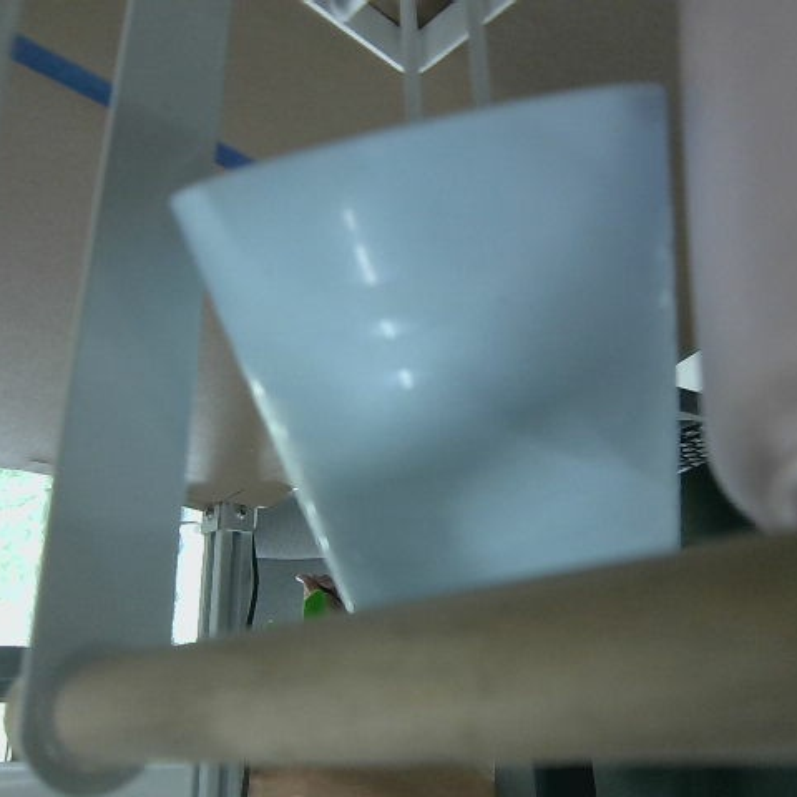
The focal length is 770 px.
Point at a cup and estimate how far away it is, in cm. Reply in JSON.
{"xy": [442, 294], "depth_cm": 8.9}
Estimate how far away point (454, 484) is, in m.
0.100
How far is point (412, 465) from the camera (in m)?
0.099
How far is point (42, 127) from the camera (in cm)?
23.5
